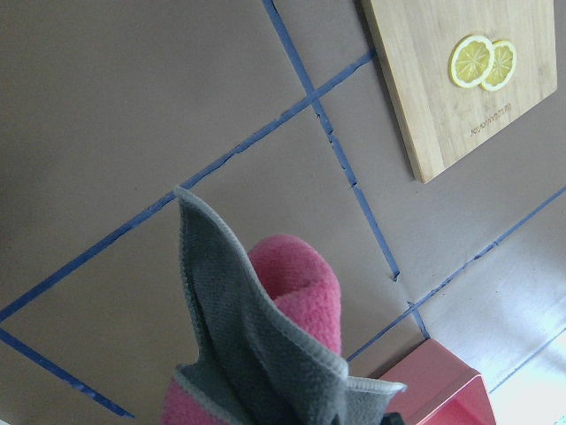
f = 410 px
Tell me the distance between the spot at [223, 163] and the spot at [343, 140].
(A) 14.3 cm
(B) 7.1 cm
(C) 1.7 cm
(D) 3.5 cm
(A)
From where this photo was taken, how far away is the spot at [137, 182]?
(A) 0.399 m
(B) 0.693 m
(A)
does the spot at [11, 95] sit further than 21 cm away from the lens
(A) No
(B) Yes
(B)
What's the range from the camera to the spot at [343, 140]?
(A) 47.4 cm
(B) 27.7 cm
(A)
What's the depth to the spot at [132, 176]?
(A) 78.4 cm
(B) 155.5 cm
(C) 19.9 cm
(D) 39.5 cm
(D)
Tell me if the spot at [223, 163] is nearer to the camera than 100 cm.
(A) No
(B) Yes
(B)
